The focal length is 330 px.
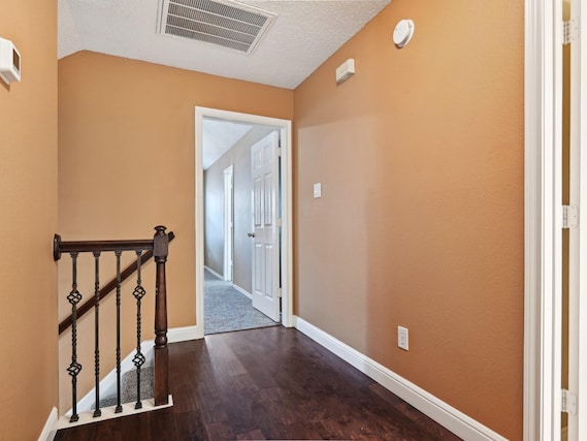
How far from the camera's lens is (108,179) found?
2745 millimetres

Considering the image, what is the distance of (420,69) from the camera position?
1.84 m

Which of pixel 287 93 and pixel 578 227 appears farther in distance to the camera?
pixel 287 93

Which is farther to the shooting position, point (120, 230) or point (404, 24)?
point (120, 230)

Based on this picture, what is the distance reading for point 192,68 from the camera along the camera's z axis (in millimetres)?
3014

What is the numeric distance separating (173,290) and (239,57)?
2080 mm

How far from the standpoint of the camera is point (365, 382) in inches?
84.7

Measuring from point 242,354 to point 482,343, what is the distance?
1760 millimetres

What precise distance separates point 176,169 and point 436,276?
7.53ft

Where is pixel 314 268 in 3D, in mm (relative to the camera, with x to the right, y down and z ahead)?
(186, 429, 3011)

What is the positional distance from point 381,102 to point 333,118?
0.60 m

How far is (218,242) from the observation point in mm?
7101

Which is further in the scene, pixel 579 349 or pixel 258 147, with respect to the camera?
pixel 258 147

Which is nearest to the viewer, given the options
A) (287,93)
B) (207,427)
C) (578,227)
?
(578,227)

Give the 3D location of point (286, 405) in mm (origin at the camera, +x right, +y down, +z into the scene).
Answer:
(-41, 1046, 1888)

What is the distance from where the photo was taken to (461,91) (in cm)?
160

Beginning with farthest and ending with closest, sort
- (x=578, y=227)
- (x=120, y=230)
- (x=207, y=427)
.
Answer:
(x=120, y=230), (x=207, y=427), (x=578, y=227)

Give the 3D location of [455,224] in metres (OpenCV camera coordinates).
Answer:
(0.80, 0.02, 1.65)

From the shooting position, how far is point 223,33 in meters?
2.45

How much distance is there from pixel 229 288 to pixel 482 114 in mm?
4758

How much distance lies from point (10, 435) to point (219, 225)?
19.4 ft

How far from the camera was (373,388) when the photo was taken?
2072mm

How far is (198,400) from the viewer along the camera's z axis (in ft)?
6.40
